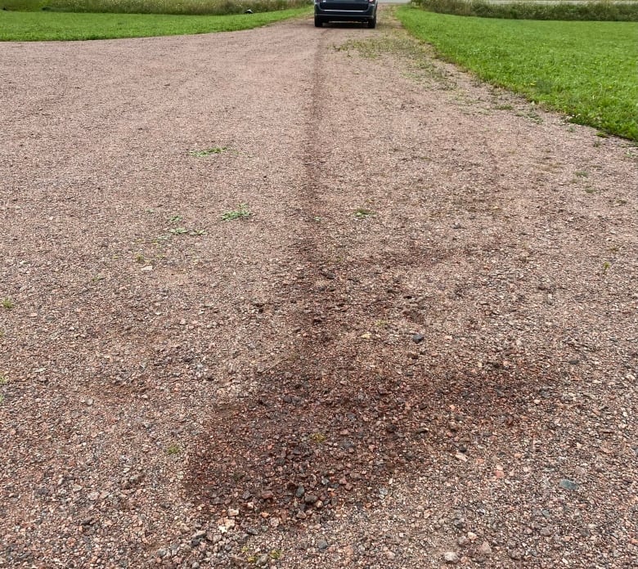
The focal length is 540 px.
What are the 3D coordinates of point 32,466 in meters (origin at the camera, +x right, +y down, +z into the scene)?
(-1.29, 0.82, 2.46)

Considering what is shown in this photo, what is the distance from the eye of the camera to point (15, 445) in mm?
2568

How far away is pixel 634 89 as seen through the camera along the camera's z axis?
33.6 ft

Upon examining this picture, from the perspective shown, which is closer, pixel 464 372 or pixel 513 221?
pixel 464 372

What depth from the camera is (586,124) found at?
8250 millimetres

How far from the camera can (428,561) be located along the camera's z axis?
2080mm

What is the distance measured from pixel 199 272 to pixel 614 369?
2797 millimetres

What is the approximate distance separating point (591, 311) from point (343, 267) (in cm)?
174

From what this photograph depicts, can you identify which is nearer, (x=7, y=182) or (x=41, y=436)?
(x=41, y=436)

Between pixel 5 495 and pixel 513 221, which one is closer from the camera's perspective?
pixel 5 495

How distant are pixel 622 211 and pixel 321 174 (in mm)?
3024

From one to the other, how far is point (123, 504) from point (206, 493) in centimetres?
34

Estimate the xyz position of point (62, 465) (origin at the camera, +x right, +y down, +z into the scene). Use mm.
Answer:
(-1159, 819, 2461)

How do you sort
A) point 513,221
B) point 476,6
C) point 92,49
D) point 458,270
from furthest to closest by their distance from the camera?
point 476,6
point 92,49
point 513,221
point 458,270

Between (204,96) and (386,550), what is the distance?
9.01m

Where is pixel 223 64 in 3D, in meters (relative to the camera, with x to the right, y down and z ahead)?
(-2.28, -5.26, 13.01)

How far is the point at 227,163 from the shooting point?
6.40 m

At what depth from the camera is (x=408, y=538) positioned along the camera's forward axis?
2.17m

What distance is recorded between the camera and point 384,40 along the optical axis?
18.5 metres

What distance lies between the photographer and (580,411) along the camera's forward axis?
2789mm

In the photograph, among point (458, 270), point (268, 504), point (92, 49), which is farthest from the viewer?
point (92, 49)

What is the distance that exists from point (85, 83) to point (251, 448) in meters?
10.2

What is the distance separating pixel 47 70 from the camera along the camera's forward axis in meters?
11.8
